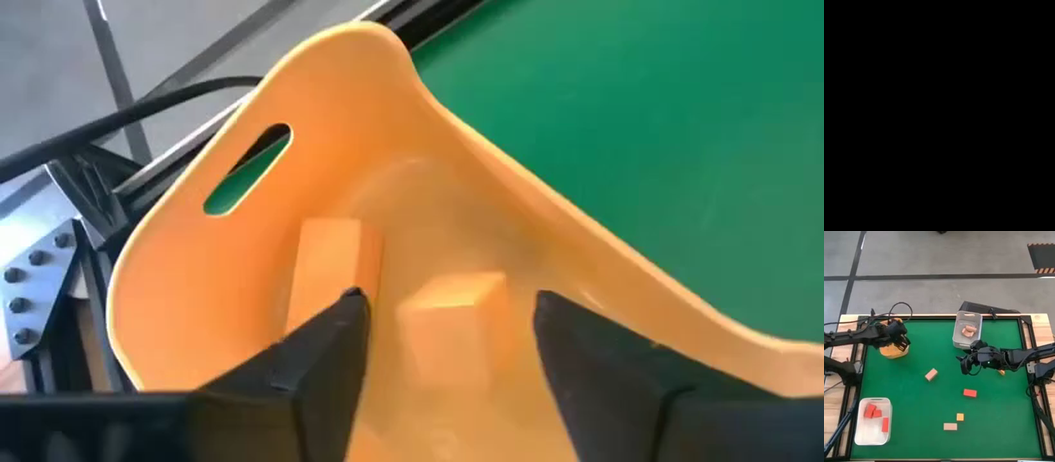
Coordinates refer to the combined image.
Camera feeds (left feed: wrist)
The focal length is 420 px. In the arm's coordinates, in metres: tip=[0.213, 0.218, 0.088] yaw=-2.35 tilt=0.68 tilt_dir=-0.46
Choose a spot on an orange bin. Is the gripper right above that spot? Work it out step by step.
Orange bin: at (375, 77)
Where the gripper would land: (484, 329)
Offset right in the image ≈ -0.030 m
Offset up in the image ≈ 0.087 m
Image right, in the arm's axes = (cos(yaw), sin(yaw)) = (cos(-2.35), sin(-2.35)) = (-0.703, -0.711)
Image up, in the arm's axes = (-sin(yaw), cos(yaw)) = (0.711, -0.703)
Move = offset right × image right + offset up × image up = -0.030 × (-0.703, -0.711) + 0.087 × (0.711, -0.703) = (0.083, -0.040) m
New position = tip + move = (0.213, 0.218) + (0.083, -0.040) = (0.296, 0.178) m
Length of the move = √(0.083² + (-0.040)²) = 0.092 m
Lined up (within 0.02 m)? 0.092 ≥ 0.02, so no
